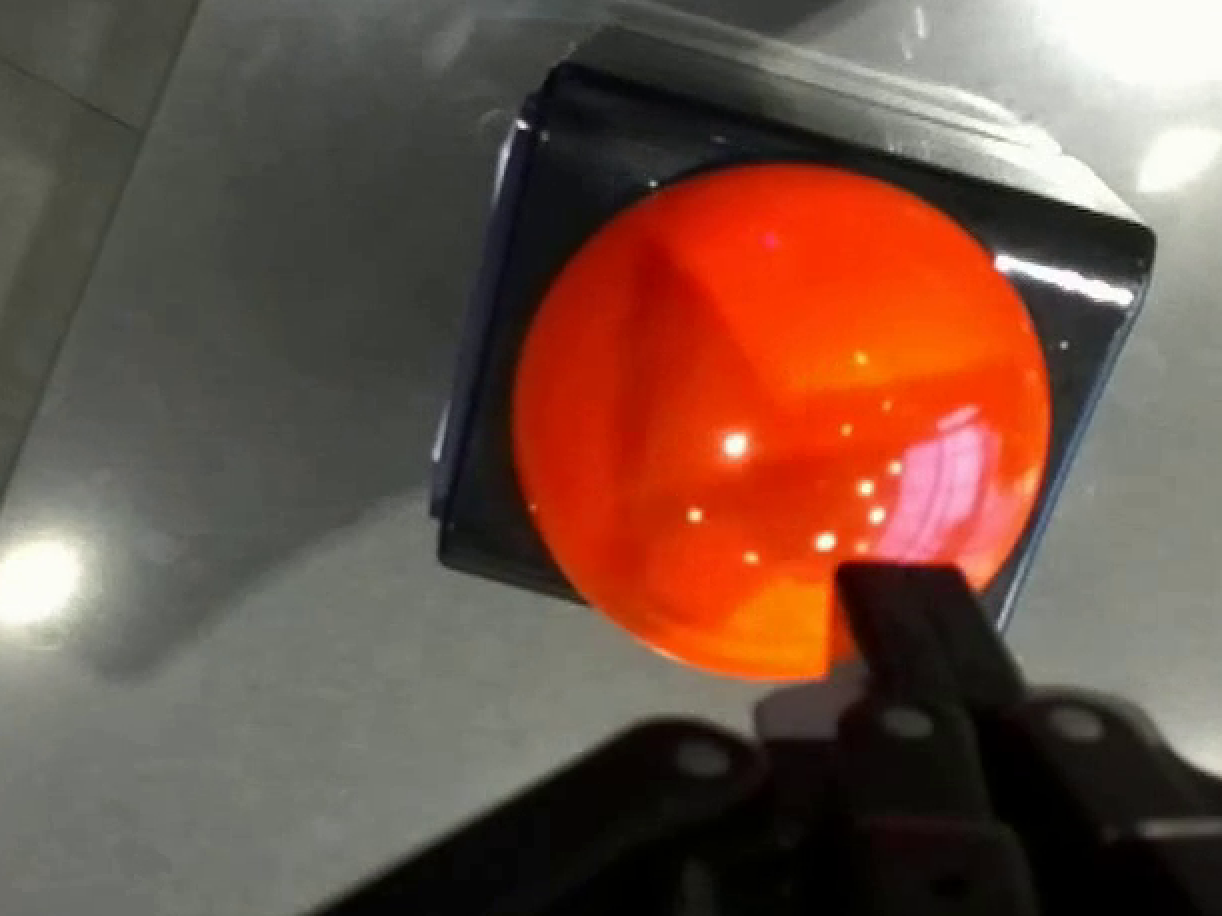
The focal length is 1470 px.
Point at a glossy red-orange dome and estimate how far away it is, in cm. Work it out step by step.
Location: (783, 365)
Edge pixels: (542, 537), (1009, 286)
Size in pixels = √((1009 − 542)² + (537 − 286)²) = 530 px
Actual size ≈ 8.4 cm
Depth = focal length × actual size / size in pixels = 1470 × 8.4 / 530 = 23.3 cm
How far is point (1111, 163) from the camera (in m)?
0.307
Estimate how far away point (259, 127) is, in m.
0.319
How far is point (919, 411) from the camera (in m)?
0.215
